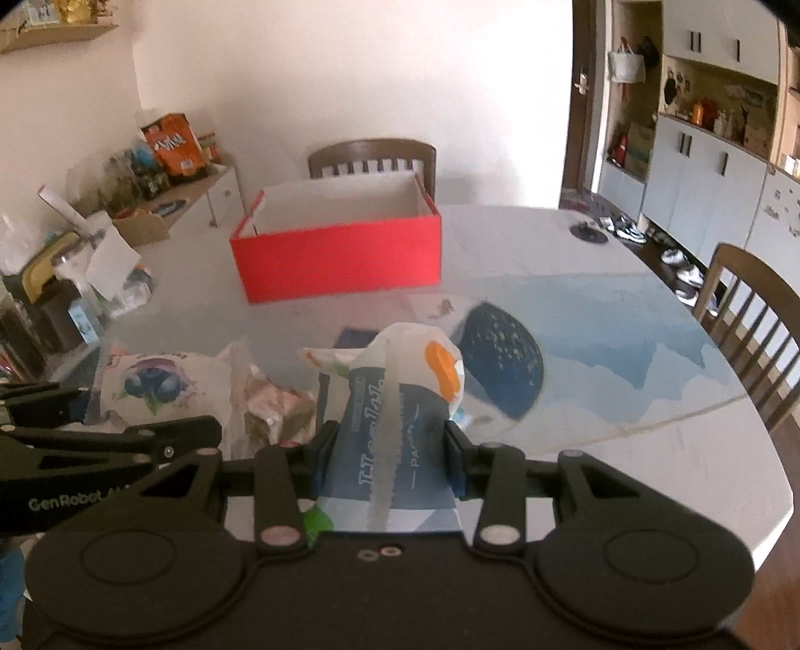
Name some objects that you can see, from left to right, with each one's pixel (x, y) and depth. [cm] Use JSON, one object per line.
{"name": "orange snack bag", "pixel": [171, 139], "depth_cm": 90.4}
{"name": "red box", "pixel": [361, 232], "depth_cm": 45.3}
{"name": "wooden chair", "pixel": [363, 151], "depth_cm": 119.5}
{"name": "black round lid", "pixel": [582, 231], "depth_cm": 65.8}
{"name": "white cabinet", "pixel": [626, 192], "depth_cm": 230.5}
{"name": "white tote bag", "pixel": [626, 67], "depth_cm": 182.7}
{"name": "shoe", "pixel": [628, 232], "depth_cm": 220.7}
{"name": "shoe", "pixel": [675, 257], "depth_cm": 189.4}
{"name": "shoe", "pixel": [689, 298], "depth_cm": 167.3}
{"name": "shoe", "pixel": [691, 275], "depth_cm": 174.5}

